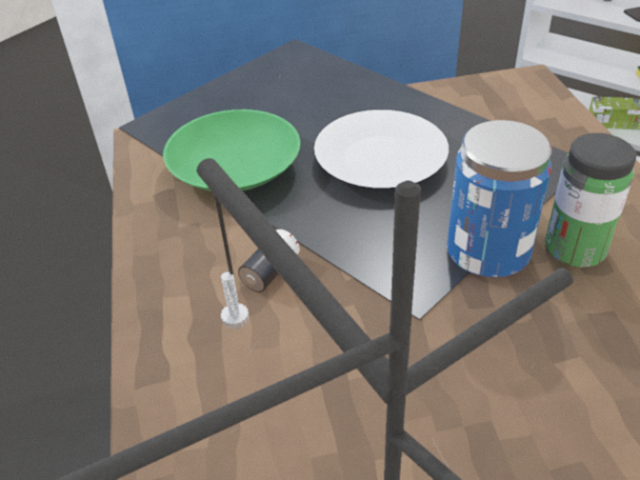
How far are the bowl at <233, 147> and the spot at pixel <477, 211> from each other? Use cm.
Answer:
Around 35.4 cm.
Give me the depth of the spot at pixel <86, 136>. Use cm.
Answer:
Around 257.9 cm.
Are the camera and the spot at pixel <429, 136> less than 60 cm apart? Write 1 for yes and 0 for no.
Answer:
0
Of the spot at pixel <169, 105> and the spot at pixel <192, 175>, which sits deeper in the scene?
Answer:
The spot at pixel <169, 105>.
